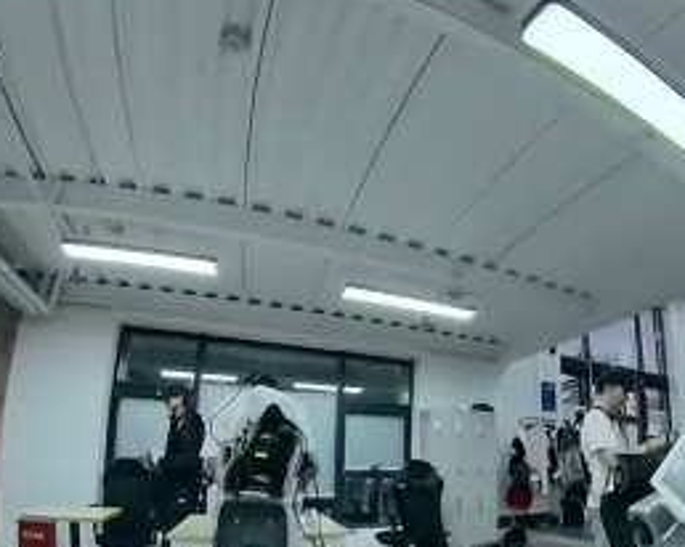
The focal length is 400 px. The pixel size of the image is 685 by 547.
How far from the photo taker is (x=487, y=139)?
88.22 inches

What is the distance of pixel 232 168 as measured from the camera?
8.746ft

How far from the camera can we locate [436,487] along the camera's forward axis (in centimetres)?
196.6

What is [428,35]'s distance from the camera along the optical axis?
175.3cm

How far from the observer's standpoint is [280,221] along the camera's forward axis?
10.320ft

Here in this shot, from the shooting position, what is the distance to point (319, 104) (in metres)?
2.190

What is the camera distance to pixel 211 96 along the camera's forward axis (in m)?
2.175

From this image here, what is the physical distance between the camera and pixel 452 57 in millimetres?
1830

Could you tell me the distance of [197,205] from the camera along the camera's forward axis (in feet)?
9.866
